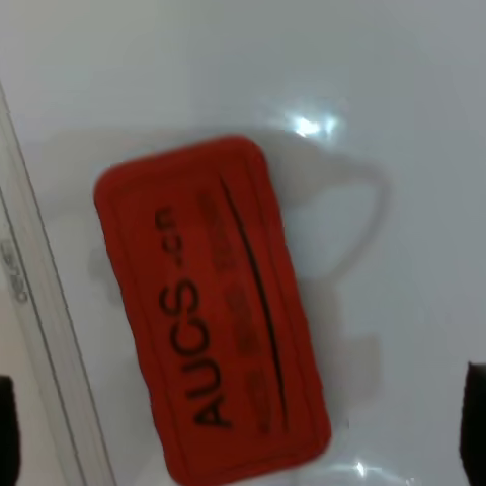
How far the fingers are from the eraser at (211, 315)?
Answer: 77 millimetres
